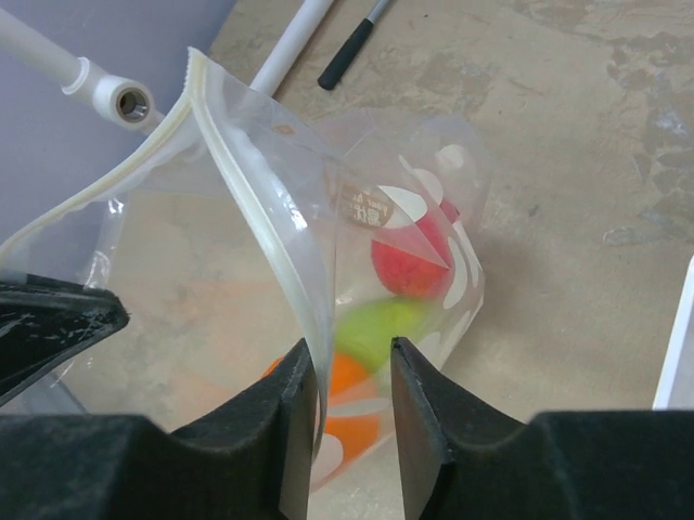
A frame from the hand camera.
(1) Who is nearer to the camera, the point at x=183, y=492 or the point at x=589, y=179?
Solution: the point at x=183, y=492
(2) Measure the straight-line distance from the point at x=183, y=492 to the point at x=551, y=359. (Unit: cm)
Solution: approximately 31.2 centimetres
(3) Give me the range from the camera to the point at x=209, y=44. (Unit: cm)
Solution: approximately 63.3 centimetres
